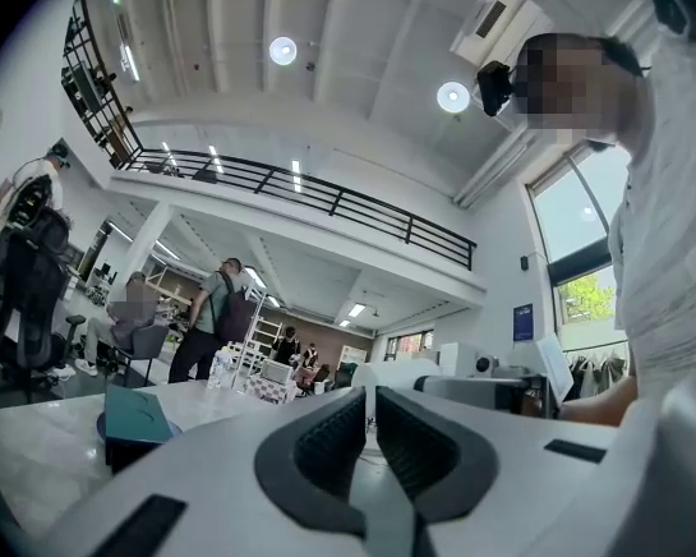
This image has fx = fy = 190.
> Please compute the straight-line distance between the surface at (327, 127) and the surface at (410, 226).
2.930 meters.
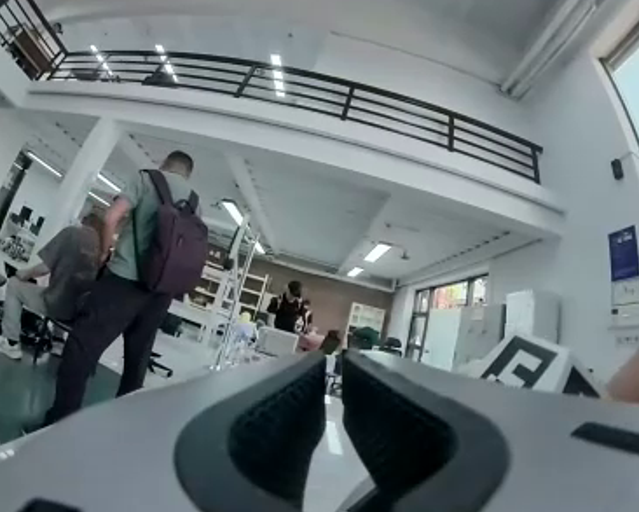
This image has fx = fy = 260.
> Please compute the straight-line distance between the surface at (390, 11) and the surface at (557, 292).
4.536 meters.
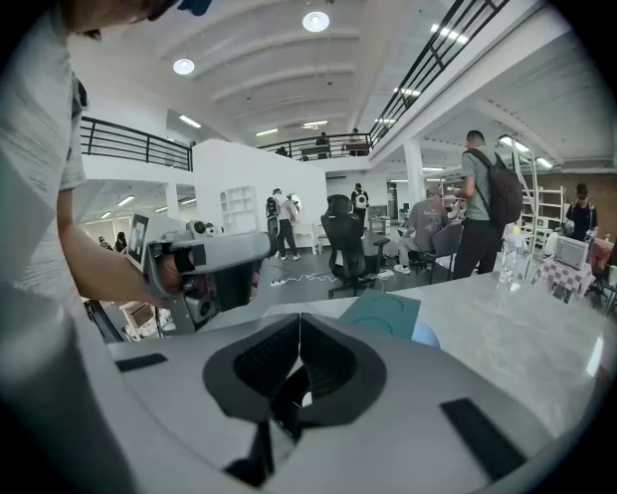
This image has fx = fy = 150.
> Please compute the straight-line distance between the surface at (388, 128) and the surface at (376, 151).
0.760 meters.
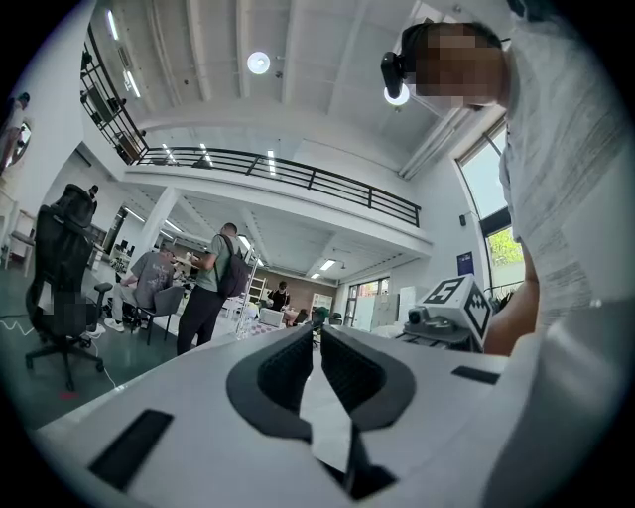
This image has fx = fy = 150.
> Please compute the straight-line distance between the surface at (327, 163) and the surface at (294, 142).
2.505 meters.
